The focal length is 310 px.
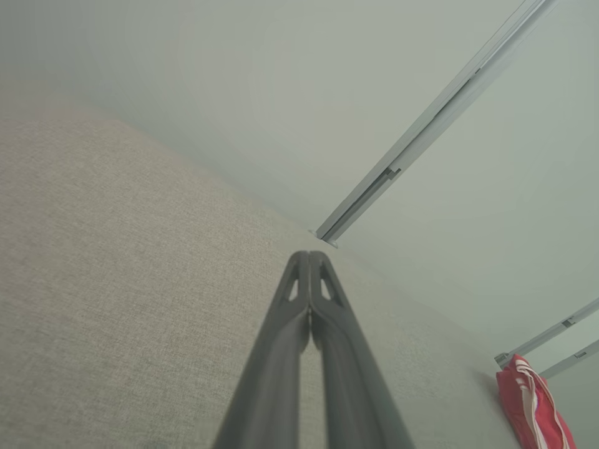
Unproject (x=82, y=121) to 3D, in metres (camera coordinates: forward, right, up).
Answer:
(0.337, -0.233, 0.111)

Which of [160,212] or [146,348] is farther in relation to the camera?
[160,212]

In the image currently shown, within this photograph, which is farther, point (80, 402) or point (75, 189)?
point (75, 189)

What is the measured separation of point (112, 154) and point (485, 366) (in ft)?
2.34

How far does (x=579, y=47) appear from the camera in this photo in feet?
2.01

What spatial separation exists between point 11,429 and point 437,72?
790mm

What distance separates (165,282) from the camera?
0.791 feet

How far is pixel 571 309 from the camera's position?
1057 millimetres

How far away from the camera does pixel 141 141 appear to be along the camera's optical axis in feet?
1.26

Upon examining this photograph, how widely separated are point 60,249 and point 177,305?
86mm

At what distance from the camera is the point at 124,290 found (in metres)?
0.22

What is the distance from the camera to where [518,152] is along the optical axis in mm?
746

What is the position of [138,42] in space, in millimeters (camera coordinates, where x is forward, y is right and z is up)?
(573, -294, 332)

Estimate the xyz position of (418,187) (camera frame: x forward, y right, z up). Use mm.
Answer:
(789, 312, 97)

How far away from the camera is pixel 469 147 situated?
0.74 metres

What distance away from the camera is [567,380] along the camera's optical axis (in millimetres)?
947

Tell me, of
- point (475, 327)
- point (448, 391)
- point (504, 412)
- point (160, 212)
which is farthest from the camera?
point (475, 327)

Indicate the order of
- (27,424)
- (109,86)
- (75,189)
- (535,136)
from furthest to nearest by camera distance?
(535,136)
(109,86)
(75,189)
(27,424)

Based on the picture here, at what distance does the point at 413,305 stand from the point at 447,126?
436 mm

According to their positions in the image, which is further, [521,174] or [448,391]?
[521,174]

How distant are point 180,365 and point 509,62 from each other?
0.82 metres

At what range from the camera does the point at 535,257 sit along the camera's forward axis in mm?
923

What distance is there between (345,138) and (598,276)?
104.8 centimetres
